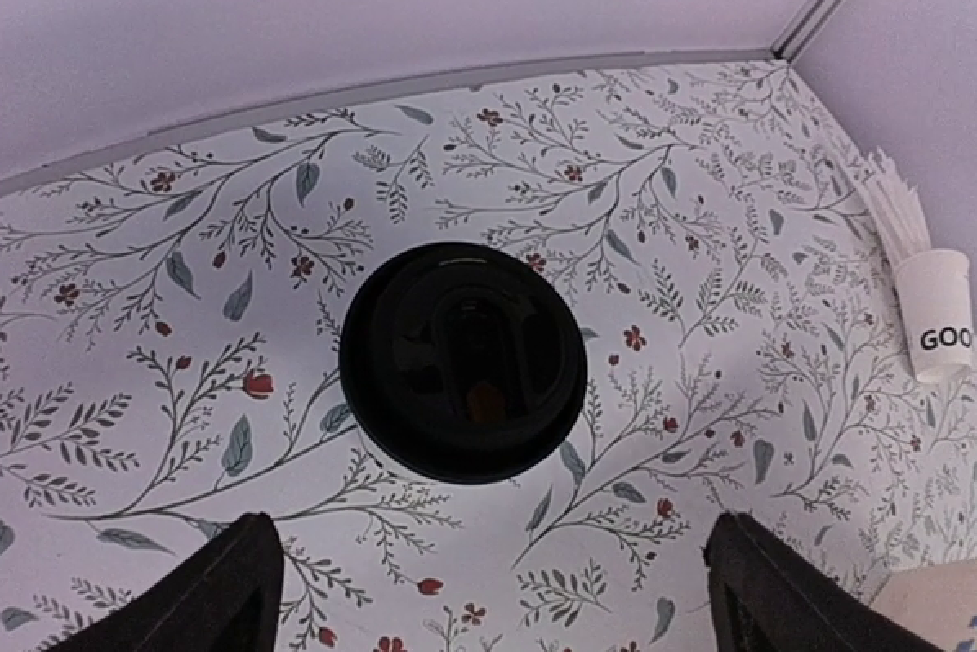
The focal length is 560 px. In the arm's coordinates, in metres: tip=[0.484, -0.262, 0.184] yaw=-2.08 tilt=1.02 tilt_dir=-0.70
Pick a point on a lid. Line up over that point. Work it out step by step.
Lid: at (463, 361)
Spot straight below the gripper: (383, 561)
Error right in the image ≈ 0.008 m
Error up in the image ≈ 0.063 m
Image right, in the arm's axes = (cos(yaw), sin(yaw)) = (cos(-2.08), sin(-2.08)) = (-0.487, -0.873)
Image up, in the arm's axes = (-sin(yaw), cos(yaw)) = (0.873, -0.487)
Move = error right × image right + error up × image up = 0.008 × (-0.487, -0.873) + 0.063 × (0.873, -0.487) = (0.051, -0.038) m
Goal = tip + move = (0.484, -0.262) + (0.051, -0.038) = (0.535, -0.300) m
Distance to move = √(0.051² + (-0.038)²) = 0.064 m
Already lined up (within 0.02 m)? 0.064 ≥ 0.02, so no
